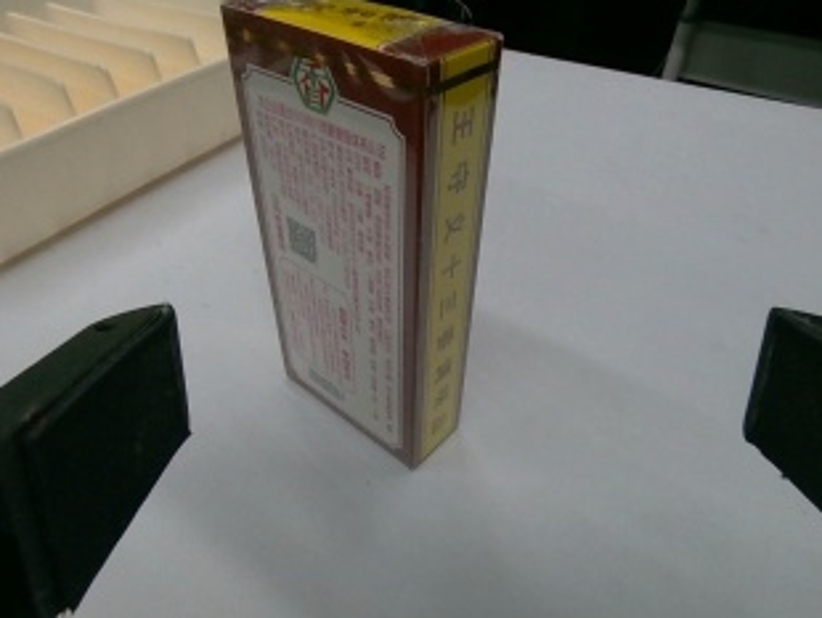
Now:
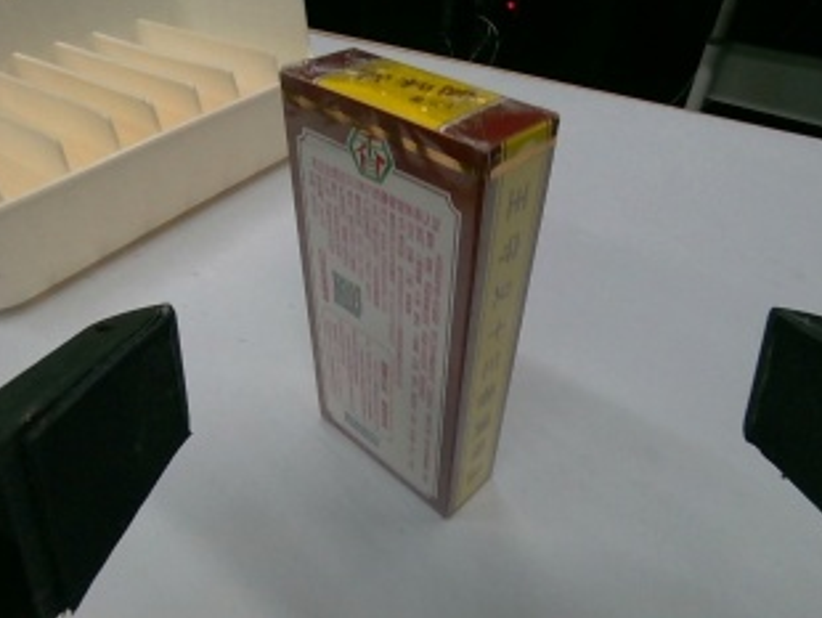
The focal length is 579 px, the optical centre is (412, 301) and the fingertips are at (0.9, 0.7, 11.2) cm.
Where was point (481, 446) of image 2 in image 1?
[444, 393]
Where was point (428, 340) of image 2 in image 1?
[382, 279]
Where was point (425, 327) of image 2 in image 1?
[378, 265]
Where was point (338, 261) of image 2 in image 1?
[291, 205]
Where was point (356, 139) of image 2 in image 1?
[299, 69]
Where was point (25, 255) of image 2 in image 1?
out of view
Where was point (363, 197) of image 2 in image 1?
[310, 131]
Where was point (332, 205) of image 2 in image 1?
[282, 145]
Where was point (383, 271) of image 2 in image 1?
[334, 210]
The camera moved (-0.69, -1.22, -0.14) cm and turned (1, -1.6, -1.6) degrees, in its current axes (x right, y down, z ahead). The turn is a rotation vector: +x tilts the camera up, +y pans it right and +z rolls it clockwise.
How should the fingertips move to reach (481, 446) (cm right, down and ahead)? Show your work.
In image 1: (444, 393)
Lens distortion: small
Without the rotation = (444, 393) rotated by (-1, 1.6, 1.6) degrees = (458, 405)
Disparity in y = 405 - 446 = -41 px
Pixels from centre = 405 - 301 = 104 px
Depth = (focal length · move down - pixels from centre · move ahead) / disparity = (579 · (-1.22) - 104 · (-0.14)) / (-41) = (-706.38 - (-14.56)) / (-41) = -691.82 / (-41) = 16.9 cm
Right of the camera = (x - centre x) · depth / focal length = (481 - 412) · 16.9 / 579 = 2.0 cm
Down from the camera = (y - centre y) · depth / focal length = (446 - 301) · 16.9 / 579 = 4.2 cm
Offset = (right, down, depth) - fingertips = (2.0, 4.2, 16.9) - (0.9, 0.7, 11.2) = (1.1, 3.5, 5.7) cm
Would closing now pinch that exact spot? no
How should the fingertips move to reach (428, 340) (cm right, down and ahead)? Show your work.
In image 1: (382, 279)
Lens distortion: small
Without the rotation = (382, 279) rotated by (-1, 1.6, 1.6) degrees = (399, 289)
Disparity in y = 289 - 340 = -51 px
Pixels from centre = 289 - 301 = -12 px
Depth = (focal length · move down - pixels from centre · move ahead) / disparity = (579 · (-1.22) - (-12) · (-0.14)) / (-51) = (-706.38 - 1.68) / (-51) = -708.06 / (-51) = 13.9 cm
Right of the camera = (x - centre x) · depth / focal length = (428 - 412) · 13.9 / 579 = 0.4 cm
Down from the camera = (y - centre y) · depth / focal length = (340 - 301) · 13.9 / 579 = 0.9 cm
Offset = (right, down, depth) - fingertips = (0.4, 0.9, 13.9) - (0.9, 0.7, 11.2) = (-0.5, 0.2, 2.7) cm
Would closing now pinch that exact spot? no
